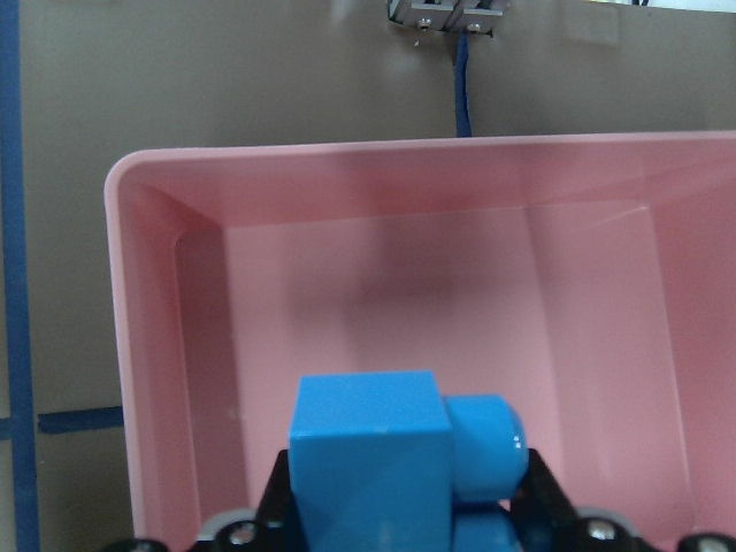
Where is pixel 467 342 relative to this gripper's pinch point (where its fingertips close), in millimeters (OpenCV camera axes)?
(45, -19, 157)

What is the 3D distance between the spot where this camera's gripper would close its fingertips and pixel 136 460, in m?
0.092

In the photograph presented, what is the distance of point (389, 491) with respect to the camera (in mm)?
121

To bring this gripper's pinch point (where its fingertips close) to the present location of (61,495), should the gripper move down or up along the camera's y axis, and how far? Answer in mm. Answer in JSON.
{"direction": "down", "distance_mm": 50}

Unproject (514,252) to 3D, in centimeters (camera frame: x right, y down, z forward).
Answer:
(8.9, -1.6, 33.0)

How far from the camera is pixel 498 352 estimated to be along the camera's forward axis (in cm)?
32.1

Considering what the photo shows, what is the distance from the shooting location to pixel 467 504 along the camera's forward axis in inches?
5.06

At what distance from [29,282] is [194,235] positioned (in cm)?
8.3

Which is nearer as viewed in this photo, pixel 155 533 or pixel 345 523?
pixel 345 523

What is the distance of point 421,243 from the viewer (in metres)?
0.315

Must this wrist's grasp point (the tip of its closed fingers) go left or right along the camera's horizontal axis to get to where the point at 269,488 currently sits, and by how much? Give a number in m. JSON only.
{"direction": "left", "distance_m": 0.036}

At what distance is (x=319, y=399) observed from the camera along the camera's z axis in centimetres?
13.2

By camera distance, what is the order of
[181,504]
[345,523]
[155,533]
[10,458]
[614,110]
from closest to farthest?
[345,523]
[155,533]
[181,504]
[10,458]
[614,110]

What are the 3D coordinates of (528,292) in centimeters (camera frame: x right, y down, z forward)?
(9.7, 0.9, 33.0)

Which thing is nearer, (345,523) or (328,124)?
(345,523)

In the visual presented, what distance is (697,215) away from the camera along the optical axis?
32.8 centimetres

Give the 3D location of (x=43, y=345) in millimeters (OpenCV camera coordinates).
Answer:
(-164, 34, 266)

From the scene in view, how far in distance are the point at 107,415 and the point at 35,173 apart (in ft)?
0.424

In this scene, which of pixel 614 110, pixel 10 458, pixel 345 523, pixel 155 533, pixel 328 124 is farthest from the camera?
pixel 614 110

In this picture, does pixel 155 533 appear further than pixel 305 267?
No

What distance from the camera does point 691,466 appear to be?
1.135ft

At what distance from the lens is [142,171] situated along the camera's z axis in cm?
19.1

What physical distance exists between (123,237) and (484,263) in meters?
0.208

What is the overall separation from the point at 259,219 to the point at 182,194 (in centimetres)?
6.0

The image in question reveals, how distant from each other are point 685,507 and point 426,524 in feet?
1.011

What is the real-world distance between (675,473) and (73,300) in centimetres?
37.5

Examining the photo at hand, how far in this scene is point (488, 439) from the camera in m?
0.131
